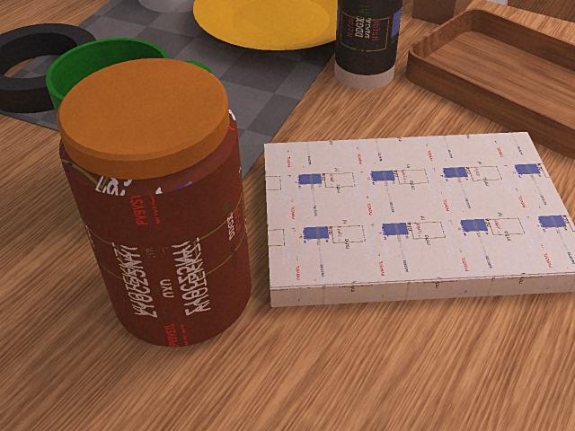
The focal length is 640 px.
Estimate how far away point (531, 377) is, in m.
0.368
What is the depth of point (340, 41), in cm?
55.4
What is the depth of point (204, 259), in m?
0.334
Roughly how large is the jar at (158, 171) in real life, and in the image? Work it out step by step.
Physical span ~ 16.5 cm
Endpoints: (121, 62), (215, 335)
Apparent span = sqrt((215 - 121)**2 + (335 - 62)**2) = 289 px
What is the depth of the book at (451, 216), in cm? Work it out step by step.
Physical span ~ 20.4 cm
Endpoints: (268, 225), (567, 211)
Apparent span = sqrt((567 - 268)**2 + (225 - 211)**2) = 299 px
Distance from the camera = focal length * physical span / apparent span = 640 * 20.4 / 299 = 43.7 cm
